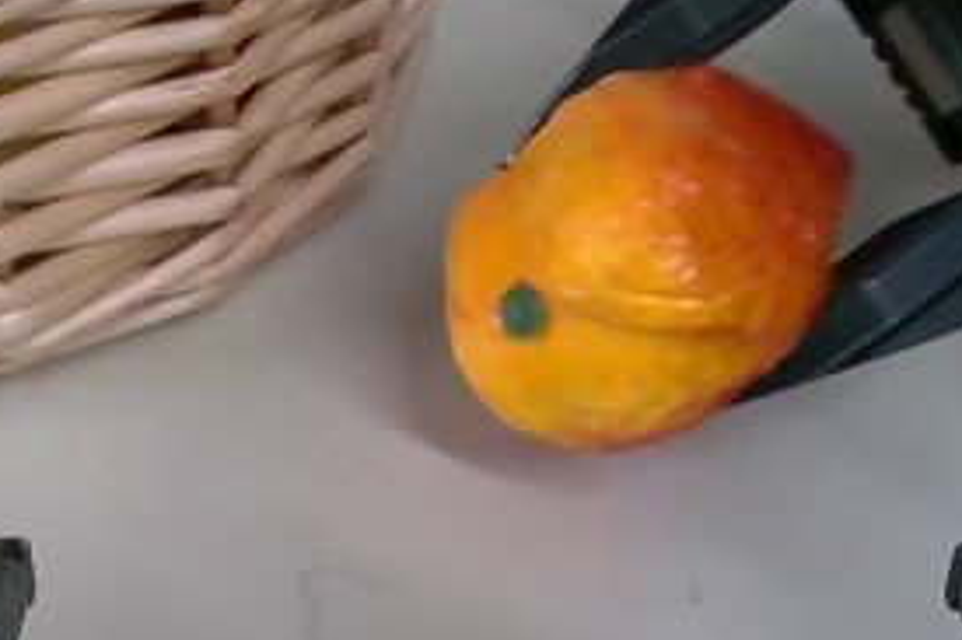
> Planning a pinch grasp on the small yellow-red pear-like fruit: how wide is it in cm? Tell me briefly.
The small yellow-red pear-like fruit: about 5.5 cm.
> Camera-to-small yellow-red pear-like fruit range in cm? Tell me briefly.
About 16.5 cm.
